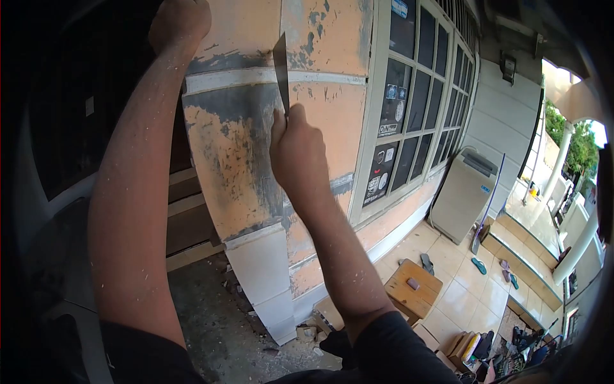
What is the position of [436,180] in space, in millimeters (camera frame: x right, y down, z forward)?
(1163, -110, 1590)

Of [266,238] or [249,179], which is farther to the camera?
[266,238]

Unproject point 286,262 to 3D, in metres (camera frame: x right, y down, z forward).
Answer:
(-0.082, 0.211, 0.560)

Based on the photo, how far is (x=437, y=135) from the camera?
106.7 cm

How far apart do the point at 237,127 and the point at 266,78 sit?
0.095m

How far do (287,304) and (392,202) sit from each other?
0.791 meters

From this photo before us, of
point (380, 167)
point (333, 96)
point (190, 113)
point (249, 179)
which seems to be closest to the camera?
point (190, 113)

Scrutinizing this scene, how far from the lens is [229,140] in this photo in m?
0.290

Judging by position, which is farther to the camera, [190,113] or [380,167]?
[380,167]

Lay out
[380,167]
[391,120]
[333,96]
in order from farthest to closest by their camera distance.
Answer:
[380,167], [391,120], [333,96]

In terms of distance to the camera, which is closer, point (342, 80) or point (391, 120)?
point (342, 80)

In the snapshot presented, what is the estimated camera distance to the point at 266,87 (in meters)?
0.280

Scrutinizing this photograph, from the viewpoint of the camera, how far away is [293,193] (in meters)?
0.238

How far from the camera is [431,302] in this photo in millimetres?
757

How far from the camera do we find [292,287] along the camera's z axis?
2.771 feet

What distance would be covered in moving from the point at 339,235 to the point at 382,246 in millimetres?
1326

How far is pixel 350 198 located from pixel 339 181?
0.393ft

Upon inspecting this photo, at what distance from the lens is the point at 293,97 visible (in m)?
0.389

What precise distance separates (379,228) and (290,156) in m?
1.035

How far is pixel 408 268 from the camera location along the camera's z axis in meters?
0.949

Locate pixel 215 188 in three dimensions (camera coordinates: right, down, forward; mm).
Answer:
(-173, -8, 315)

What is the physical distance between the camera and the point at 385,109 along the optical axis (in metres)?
0.629

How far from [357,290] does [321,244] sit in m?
0.098
